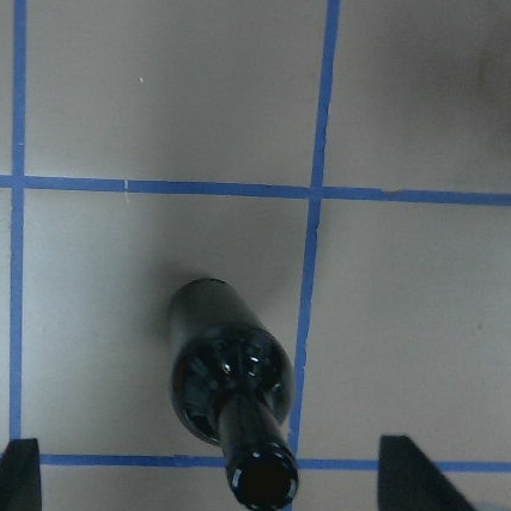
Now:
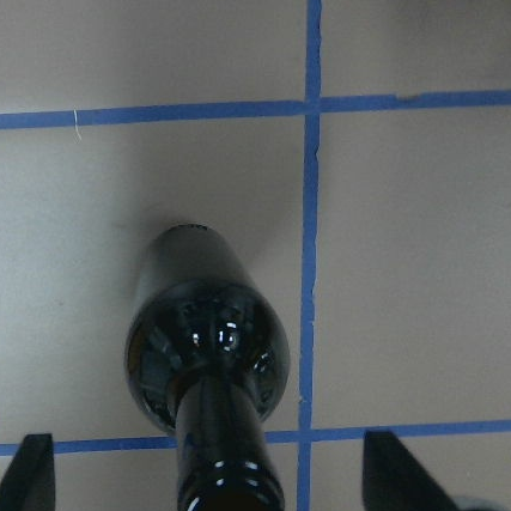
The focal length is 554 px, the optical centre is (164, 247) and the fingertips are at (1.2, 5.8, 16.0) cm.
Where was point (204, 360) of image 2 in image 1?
[235, 383]
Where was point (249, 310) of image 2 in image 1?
[267, 349]
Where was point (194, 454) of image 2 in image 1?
[236, 440]
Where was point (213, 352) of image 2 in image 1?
[242, 378]
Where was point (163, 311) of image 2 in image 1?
[202, 346]
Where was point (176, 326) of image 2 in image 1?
[213, 357]
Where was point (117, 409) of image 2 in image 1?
[135, 429]
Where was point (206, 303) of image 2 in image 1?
[235, 341]
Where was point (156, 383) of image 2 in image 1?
[198, 399]
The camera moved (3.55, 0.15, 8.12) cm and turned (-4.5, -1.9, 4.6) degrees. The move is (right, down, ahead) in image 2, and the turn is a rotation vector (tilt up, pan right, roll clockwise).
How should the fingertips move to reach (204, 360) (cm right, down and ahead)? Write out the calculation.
Match in image 1: (235, 383)
Lens distortion: small
Without the rotation = (235, 383) rotated by (4.5, 1.9, -4.6) degrees = (261, 332)
Disparity in x = 261 - 204 = 57 px
Pixels from centre = 261 - 164 = 97 px
Depth = (focal length * move right - pixels from centre * move ahead) / disparity = (554 * 3.55 - 97 * 8.12) / 57 = (1966.7 - 787.64) / 57 = 1179.06 / 57 = 20.7 cm
Right of the camera = (x - centre x) * depth / focal length = (204 - 164) * 20.7 / 554 = 1.5 cm
Down from the camera = (y - centre y) * depth / focal length = (360 - 247) * 20.7 / 554 = 4.2 cm
Offset = (right, down, depth) - fingertips = (1.5, 4.2, 20.7) - (1.2, 5.8, 16.0) = (0.3, -1.6, 4.7) cm
Would closing now pinch that exact spot? no
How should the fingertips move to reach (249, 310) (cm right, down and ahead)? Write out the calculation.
Match in image 1: (267, 349)
Lens distortion: small
Without the rotation = (267, 349) rotated by (4.5, 1.9, -4.6) degrees = (291, 296)
Disparity in x = 291 - 249 = 42 px
Pixels from centre = 291 - 164 = 127 px
Depth = (focal length * move right - pixels from centre * move ahead) / disparity = (554 * 3.55 - 127 * 8.12) / 42 = (1966.7 - 1031.24) / 42 = 935.46 / 42 = 22.3 cm
Right of the camera = (x - centre x) * depth / focal length = (249 - 164) * 22.3 / 554 = 3.4 cm
Down from the camera = (y - centre y) * depth / focal length = (310 - 247) * 22.3 / 554 = 2.5 cm
Offset = (right, down, depth) - fingertips = (3.4, 2.5, 22.3) - (1.2, 5.8, 16.0) = (2.2, -3.3, 6.3) cm
Would closing now pinch that exact spot? no
